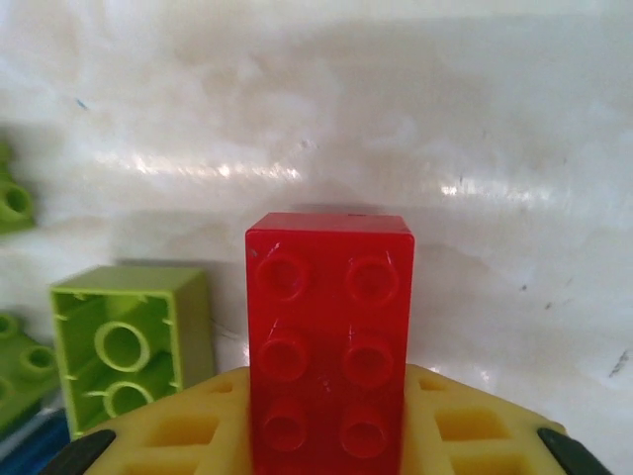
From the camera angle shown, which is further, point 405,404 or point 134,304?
point 134,304

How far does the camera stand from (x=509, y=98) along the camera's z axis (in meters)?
0.091

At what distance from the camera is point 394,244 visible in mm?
71

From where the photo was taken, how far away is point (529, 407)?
0.108 m

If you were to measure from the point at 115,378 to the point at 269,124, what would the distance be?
7.7 centimetres

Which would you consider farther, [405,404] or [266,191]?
[266,191]

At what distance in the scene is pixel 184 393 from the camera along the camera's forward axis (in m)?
0.077

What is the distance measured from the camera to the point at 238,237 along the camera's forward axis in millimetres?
107

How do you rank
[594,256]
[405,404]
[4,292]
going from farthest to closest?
[4,292], [594,256], [405,404]

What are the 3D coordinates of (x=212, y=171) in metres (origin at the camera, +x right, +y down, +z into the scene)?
(-0.028, -0.019, 0.104)

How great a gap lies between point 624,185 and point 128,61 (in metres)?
0.128

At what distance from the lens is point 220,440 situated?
6.1 centimetres

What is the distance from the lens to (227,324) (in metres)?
0.113

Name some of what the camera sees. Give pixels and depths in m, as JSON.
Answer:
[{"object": "red brick", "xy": [328, 328], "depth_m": 0.075}, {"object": "lime brick", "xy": [134, 341], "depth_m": 0.102}]

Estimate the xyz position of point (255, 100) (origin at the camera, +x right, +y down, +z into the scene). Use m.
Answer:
(-0.015, -0.036, 0.098)

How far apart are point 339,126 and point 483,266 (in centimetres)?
5.2

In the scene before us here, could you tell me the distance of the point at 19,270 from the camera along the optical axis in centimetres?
11.7

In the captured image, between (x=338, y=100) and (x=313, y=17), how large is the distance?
2.0 centimetres
